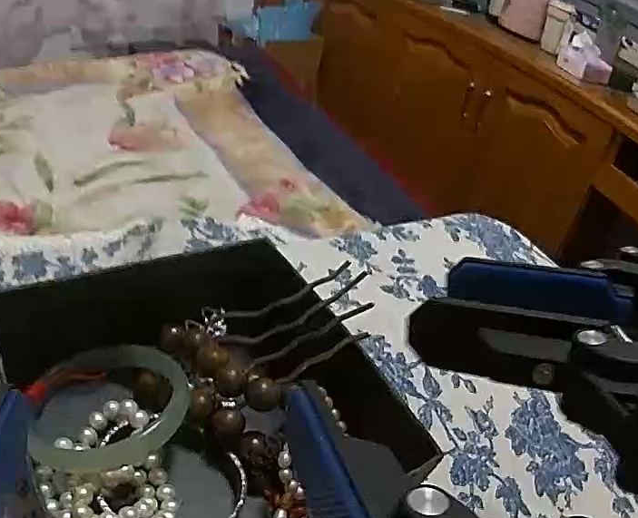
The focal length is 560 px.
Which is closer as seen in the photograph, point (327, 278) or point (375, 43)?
point (327, 278)

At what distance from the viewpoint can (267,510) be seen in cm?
20.7

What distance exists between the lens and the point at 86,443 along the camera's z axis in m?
0.20

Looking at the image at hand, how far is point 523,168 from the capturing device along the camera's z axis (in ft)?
4.56

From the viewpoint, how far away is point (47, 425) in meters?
0.20

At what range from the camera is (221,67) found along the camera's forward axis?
1.31 metres

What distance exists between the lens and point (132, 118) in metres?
1.04

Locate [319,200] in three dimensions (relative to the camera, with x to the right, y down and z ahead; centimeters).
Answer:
(0.3, -9.7, 94.0)

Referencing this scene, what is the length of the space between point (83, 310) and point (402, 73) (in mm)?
1582

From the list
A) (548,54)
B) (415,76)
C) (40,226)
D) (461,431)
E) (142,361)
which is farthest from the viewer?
(415,76)

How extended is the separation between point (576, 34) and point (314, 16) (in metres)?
0.93

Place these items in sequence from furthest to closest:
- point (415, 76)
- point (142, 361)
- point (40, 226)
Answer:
point (415, 76) > point (40, 226) > point (142, 361)

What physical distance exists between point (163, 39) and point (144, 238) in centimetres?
154.8

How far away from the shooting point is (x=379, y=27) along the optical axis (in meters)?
1.66

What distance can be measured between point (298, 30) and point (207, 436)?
180.5 cm

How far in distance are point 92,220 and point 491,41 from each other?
45.60 inches

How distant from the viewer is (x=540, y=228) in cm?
138.2

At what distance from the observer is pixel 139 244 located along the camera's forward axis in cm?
70.8

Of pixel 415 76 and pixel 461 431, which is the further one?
pixel 415 76

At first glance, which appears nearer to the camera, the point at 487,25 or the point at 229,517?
the point at 229,517

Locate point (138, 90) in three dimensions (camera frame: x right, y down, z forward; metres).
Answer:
(-0.380, -0.371, 1.130)

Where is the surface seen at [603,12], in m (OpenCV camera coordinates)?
(0.887, -0.687, 1.380)

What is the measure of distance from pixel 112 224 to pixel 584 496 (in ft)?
2.29
